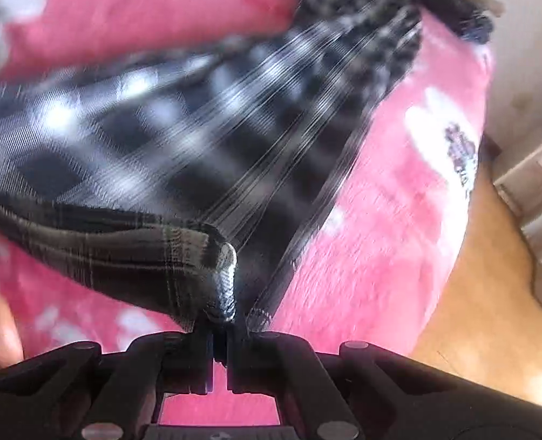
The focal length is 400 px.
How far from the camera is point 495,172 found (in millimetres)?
1734

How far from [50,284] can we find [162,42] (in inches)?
9.66

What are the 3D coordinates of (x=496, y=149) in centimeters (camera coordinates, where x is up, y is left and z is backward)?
(36.5, -121.1, -185.7)

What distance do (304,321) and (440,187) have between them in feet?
0.816

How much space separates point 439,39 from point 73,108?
0.714 metres

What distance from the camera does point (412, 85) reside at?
0.495m

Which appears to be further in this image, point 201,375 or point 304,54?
point 304,54

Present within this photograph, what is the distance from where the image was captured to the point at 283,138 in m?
0.318

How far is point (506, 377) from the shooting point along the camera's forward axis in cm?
114.0

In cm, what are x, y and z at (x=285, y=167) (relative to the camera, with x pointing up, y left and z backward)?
(4.0, -1.1, -30.2)

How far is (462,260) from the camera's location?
1.276 m

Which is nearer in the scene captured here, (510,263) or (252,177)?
(252,177)

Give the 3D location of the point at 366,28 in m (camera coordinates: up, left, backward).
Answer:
(0.264, -0.139, -0.500)

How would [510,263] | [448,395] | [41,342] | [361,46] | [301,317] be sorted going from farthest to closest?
[510,263], [361,46], [301,317], [41,342], [448,395]

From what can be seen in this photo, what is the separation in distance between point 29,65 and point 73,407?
293 mm

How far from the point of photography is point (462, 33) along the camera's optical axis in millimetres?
805

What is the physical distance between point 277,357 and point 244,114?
24.9cm

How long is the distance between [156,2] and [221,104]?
161 mm

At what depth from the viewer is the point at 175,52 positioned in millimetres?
300

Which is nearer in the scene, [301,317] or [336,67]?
[301,317]

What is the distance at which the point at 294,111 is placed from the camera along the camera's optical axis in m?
0.343

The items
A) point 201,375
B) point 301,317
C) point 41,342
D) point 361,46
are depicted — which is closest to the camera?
point 201,375

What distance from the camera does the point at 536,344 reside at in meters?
1.336
